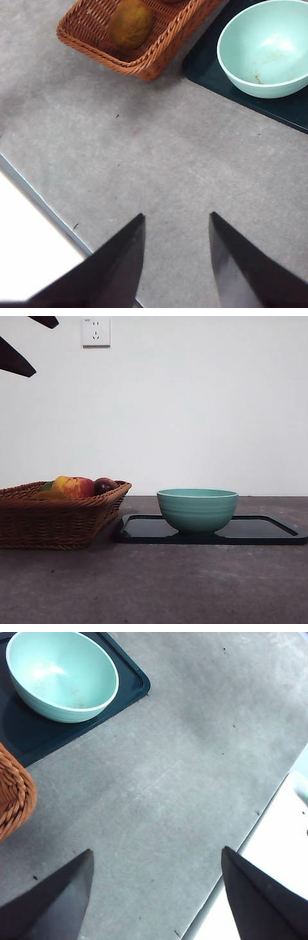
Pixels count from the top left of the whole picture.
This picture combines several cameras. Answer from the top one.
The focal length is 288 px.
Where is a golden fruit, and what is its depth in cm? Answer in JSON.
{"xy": [130, 22], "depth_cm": 39.8}
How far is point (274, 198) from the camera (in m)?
0.304
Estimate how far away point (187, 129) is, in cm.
37.0
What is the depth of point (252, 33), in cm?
36.3
